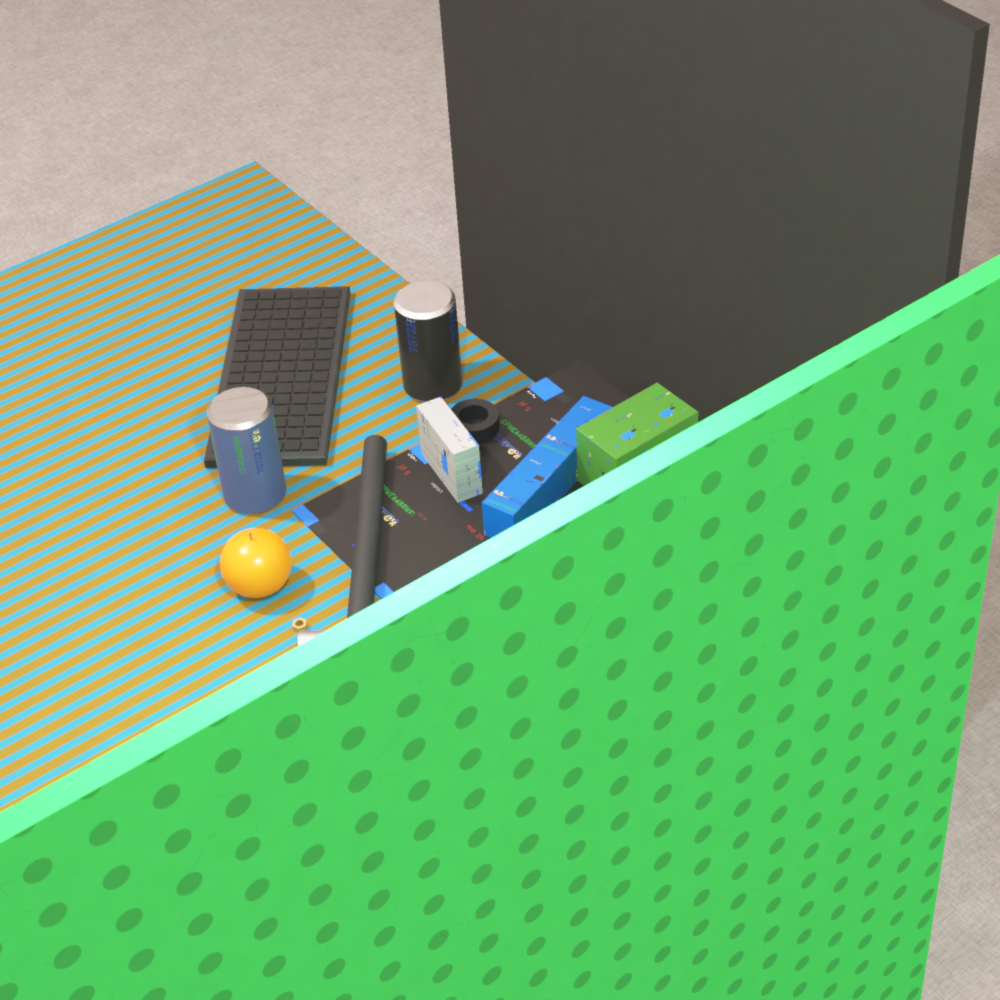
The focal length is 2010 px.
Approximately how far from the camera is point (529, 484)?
201.5 cm

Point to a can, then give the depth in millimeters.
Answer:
(247, 450), 2012 millimeters

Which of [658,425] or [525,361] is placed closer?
[658,425]

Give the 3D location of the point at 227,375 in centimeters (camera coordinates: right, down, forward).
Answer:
(-30.2, -13.8, 222.4)

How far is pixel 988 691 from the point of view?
279.7 centimetres

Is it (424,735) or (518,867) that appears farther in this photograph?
(518,867)

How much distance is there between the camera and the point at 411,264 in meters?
3.615

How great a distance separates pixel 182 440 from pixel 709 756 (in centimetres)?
81.8

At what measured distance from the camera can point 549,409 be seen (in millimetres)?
2171

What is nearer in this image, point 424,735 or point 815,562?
point 424,735

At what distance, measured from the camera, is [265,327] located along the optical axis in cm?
228.0

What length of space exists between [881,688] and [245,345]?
888mm

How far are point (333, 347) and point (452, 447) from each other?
0.938 ft

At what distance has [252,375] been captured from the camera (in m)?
2.217

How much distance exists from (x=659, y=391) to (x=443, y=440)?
23.0 centimetres

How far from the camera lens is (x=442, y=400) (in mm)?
2086

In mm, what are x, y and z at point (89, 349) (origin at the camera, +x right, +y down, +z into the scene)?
(-469, -172, 2296)

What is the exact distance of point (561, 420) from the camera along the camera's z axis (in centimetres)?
208.5
